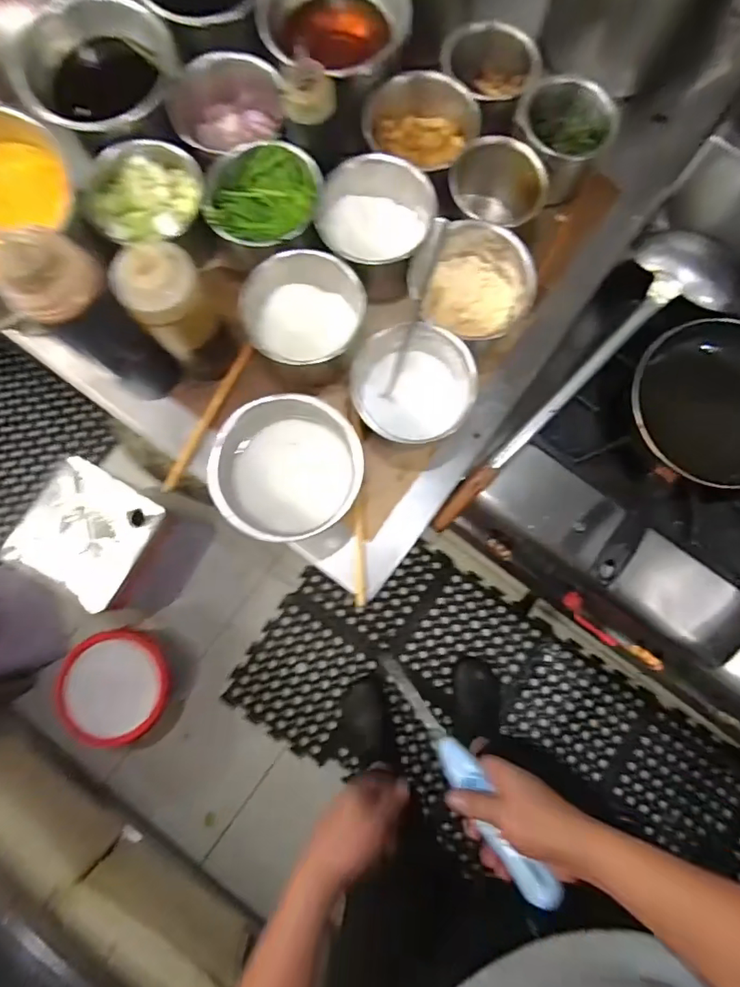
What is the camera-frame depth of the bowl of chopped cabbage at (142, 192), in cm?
52.4
